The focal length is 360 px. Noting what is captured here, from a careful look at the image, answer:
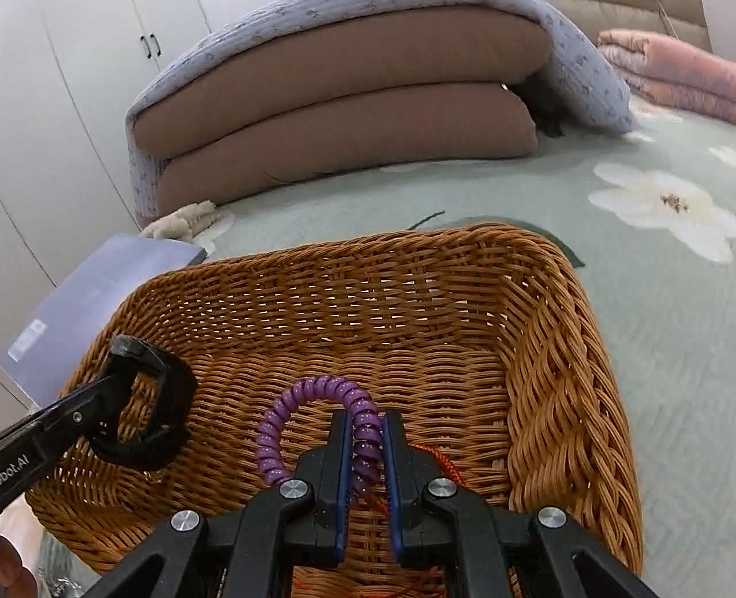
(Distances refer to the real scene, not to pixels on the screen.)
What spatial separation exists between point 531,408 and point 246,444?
14.1 centimetres

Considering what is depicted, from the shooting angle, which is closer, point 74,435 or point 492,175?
point 74,435

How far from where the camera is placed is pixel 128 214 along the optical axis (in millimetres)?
1067

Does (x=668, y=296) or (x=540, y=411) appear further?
(x=668, y=296)

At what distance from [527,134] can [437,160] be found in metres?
0.123

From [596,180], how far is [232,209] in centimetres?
48.2

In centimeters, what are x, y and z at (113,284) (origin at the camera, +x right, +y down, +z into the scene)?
(-29.0, -2.3, 33.0)

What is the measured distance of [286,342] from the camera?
216 millimetres

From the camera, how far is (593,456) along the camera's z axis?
0.254ft

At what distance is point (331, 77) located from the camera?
0.387m

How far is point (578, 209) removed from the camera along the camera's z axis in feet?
0.927

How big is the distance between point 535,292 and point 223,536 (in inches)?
5.91

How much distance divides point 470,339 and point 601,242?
0.159 meters

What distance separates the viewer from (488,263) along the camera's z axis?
0.170 m

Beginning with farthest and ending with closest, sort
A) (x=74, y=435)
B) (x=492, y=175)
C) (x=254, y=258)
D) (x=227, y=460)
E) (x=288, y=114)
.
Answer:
(x=288, y=114)
(x=492, y=175)
(x=254, y=258)
(x=227, y=460)
(x=74, y=435)

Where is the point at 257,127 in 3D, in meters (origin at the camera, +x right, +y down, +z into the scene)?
(-0.154, -0.245, 0.444)

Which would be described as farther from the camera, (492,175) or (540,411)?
(492,175)

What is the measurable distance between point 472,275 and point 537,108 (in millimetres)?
504

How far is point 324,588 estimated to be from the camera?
0.101m

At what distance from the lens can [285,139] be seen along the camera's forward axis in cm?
43.8

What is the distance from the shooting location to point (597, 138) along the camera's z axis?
0.422m

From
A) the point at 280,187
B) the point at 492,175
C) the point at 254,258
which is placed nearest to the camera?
the point at 254,258

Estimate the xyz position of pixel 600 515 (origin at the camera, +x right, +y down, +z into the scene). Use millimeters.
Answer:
(61, 55, 65)
